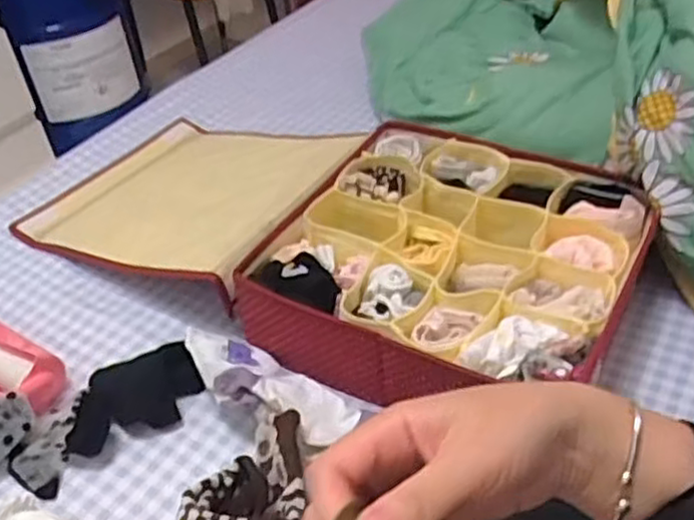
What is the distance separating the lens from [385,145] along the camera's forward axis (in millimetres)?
871

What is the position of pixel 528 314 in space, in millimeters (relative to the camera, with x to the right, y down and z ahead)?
(163, 49, 643)

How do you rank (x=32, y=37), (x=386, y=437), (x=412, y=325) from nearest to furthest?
(x=386, y=437) < (x=412, y=325) < (x=32, y=37)

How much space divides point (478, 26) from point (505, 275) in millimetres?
499

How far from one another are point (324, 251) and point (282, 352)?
11.0 cm

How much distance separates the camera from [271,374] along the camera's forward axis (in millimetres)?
680

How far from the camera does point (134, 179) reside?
1.010 m

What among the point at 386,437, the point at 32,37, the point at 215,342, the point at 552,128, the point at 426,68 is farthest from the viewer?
the point at 32,37

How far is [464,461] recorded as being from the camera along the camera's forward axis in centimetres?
28.3

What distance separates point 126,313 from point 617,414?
1.974 ft

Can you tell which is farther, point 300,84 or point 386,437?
point 300,84

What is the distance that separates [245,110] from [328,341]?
1.977 feet

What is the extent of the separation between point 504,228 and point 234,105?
577 mm

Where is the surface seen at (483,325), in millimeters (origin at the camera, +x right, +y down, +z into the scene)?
(123, 59, 645)

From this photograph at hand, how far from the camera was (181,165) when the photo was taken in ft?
3.376

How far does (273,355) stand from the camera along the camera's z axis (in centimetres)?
72.9

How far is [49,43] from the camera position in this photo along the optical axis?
1.753 meters

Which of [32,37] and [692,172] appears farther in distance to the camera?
[32,37]

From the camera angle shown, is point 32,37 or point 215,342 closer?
point 215,342

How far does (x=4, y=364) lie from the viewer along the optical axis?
708mm

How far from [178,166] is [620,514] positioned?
826 millimetres

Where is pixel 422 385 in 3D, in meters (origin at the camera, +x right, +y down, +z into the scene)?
(0.065, 0.107, 0.617)

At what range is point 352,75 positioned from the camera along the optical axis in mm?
1233
